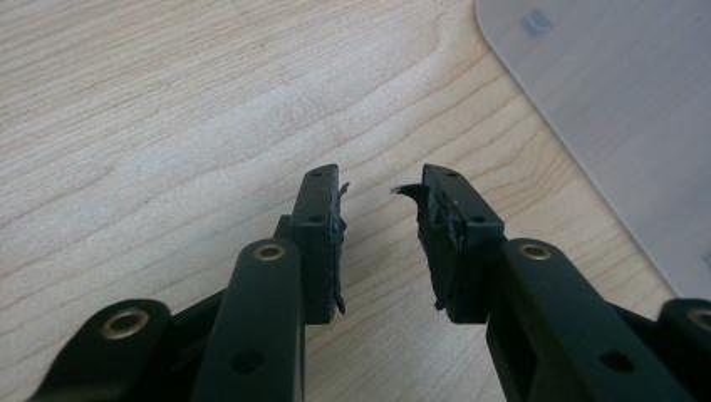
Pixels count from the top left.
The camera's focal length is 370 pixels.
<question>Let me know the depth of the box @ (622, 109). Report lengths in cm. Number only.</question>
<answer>14.9</answer>
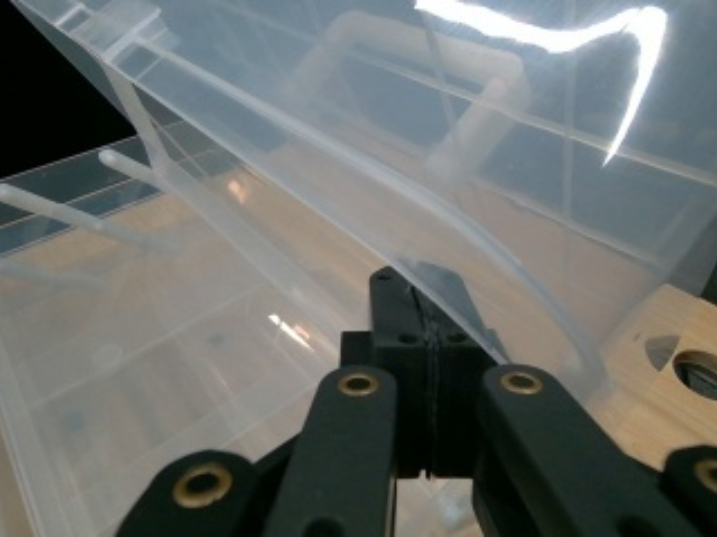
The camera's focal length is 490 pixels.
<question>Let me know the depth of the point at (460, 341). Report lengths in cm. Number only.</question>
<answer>8.5</answer>
